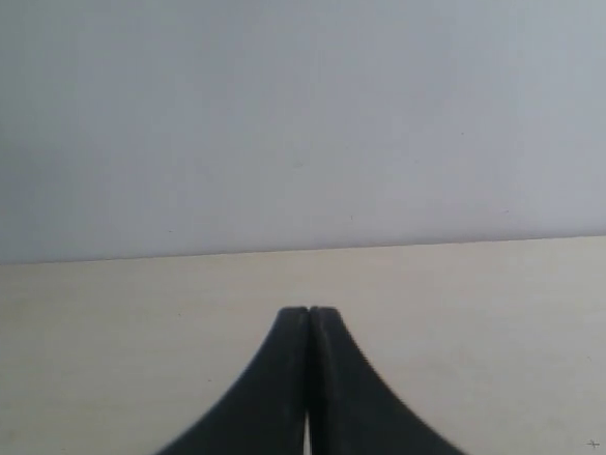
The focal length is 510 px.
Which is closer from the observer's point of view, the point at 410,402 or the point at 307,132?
the point at 410,402

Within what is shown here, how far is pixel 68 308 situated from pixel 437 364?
1.287 ft

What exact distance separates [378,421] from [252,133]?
61.1 cm

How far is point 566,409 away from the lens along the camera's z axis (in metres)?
0.44

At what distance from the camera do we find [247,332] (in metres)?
0.53

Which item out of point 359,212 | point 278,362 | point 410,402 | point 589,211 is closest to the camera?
point 278,362

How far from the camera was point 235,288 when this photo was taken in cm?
61.6

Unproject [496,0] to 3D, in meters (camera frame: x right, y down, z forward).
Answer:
(0.250, -0.293, 0.652)

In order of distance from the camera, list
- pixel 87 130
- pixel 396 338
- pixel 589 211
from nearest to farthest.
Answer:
1. pixel 396 338
2. pixel 87 130
3. pixel 589 211

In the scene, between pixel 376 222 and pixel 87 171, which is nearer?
pixel 87 171

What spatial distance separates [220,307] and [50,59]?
343 mm

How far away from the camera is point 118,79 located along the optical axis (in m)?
0.61

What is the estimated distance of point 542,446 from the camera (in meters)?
0.40

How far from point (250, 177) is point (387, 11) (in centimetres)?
27.5

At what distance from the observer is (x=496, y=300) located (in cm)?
61.1

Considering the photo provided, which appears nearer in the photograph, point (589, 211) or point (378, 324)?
point (378, 324)

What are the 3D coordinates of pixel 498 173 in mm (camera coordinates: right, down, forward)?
(291, -80, 756)

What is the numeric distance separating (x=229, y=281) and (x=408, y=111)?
33.0cm

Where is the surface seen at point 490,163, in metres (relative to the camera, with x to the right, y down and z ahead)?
(0.275, -0.094, 0.746)

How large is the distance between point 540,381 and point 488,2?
466 mm

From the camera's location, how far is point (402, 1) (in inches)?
24.79

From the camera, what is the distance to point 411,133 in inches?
27.70

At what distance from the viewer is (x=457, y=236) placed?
786 millimetres
